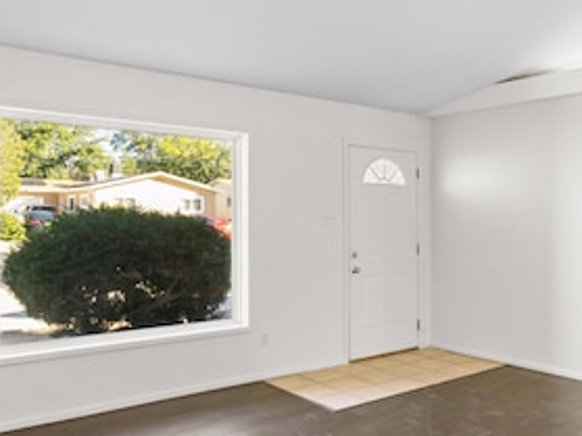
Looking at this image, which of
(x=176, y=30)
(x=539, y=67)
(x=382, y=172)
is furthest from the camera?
(x=382, y=172)

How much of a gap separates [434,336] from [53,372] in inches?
141

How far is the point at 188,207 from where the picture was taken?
5.48 m

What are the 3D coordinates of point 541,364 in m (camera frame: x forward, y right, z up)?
(5.20, 2.20, -1.29)

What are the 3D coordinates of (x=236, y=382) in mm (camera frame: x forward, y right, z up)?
(5155, -400, -1319)

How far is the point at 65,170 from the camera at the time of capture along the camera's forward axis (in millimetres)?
4940

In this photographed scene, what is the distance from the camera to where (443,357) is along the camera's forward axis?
19.2ft

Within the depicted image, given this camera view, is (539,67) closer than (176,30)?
No

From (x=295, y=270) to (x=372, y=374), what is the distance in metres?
1.12

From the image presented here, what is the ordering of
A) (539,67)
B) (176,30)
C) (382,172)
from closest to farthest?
(176,30) < (539,67) < (382,172)

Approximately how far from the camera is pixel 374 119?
19.5 feet

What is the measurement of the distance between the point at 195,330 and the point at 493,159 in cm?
303

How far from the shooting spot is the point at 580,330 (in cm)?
486

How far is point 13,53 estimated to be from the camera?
429 centimetres

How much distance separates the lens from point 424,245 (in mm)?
6306

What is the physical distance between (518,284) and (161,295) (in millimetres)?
3076

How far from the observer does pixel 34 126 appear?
4.68 m

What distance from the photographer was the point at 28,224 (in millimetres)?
4877

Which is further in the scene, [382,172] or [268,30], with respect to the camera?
[382,172]

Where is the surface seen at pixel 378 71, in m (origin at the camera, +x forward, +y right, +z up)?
(4.99, 0.72, 1.18)

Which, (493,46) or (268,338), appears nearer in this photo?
(493,46)

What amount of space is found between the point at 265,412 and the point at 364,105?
2.91m

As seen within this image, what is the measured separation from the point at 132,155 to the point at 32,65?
3.41 feet
